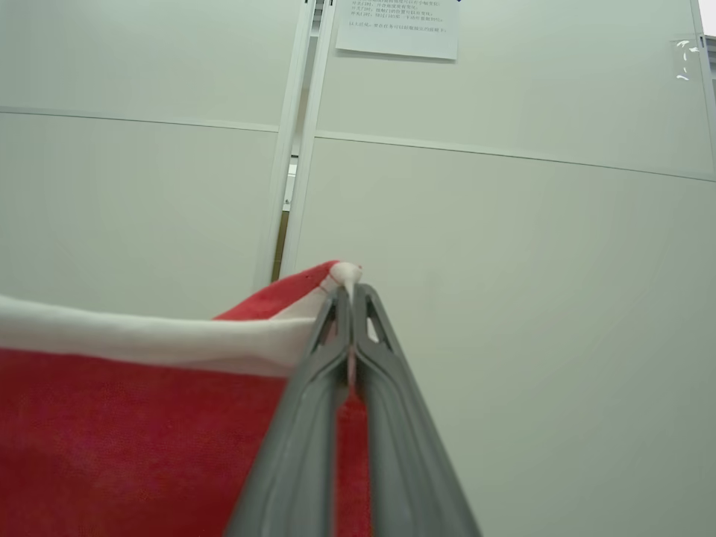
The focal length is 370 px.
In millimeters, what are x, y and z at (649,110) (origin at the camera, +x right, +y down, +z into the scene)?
(756, -409, 958)

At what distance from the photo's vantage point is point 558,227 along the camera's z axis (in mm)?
872

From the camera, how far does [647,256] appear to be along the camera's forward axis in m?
0.857

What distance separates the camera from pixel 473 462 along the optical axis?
739mm

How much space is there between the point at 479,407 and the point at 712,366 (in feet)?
1.687

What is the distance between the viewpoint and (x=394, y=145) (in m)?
0.919

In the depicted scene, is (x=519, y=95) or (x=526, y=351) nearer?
(x=526, y=351)

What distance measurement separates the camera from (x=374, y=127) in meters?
0.929

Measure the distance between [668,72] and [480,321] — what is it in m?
0.884

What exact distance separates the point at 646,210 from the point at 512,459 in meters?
0.656

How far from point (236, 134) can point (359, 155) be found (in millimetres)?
304

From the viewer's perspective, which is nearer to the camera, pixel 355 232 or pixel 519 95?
pixel 355 232

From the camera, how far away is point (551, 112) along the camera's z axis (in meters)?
0.951

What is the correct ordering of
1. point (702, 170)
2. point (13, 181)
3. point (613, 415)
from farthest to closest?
point (702, 170) → point (13, 181) → point (613, 415)

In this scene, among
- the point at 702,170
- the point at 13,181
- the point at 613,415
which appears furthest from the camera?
the point at 702,170

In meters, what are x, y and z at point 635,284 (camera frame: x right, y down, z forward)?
(0.623, 0.036, 0.840)

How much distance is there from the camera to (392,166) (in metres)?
0.906

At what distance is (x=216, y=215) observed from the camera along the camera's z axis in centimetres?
83.6

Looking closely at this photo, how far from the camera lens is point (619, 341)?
31.72 inches

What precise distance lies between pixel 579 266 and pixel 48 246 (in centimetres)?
121.8

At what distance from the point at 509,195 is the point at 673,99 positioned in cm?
54.9

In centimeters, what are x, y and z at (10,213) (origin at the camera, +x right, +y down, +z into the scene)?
(-83.3, -13.2, 81.8)

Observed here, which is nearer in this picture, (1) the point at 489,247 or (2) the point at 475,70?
(1) the point at 489,247
